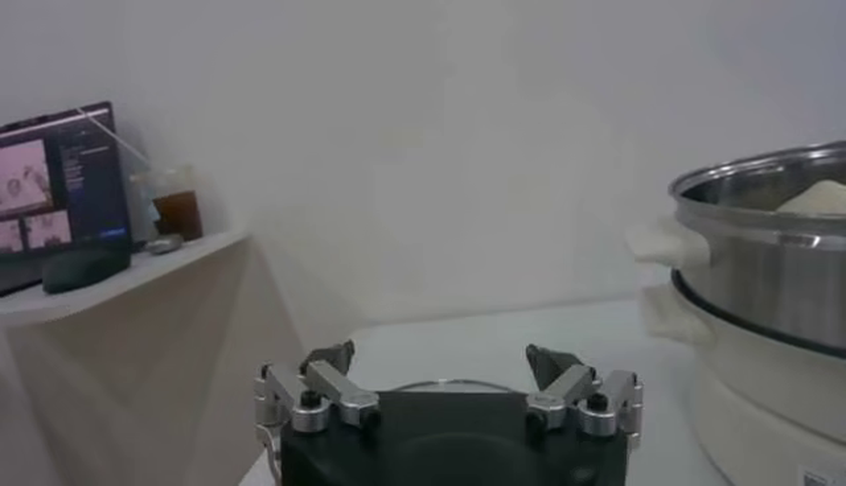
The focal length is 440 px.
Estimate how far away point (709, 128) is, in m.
0.59
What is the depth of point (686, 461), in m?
0.36
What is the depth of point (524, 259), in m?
0.68
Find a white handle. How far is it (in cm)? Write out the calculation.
Pixel: (665, 243)
Opposite edges: (625, 235), (709, 249)
Size in pixels = √((709 - 625)² + (249 - 235)²) = 85 px
True size ≈ 5.7 cm
Distance = focal length × true size / size in pixels = 440 × 5.7 / 85 = 29.5 cm
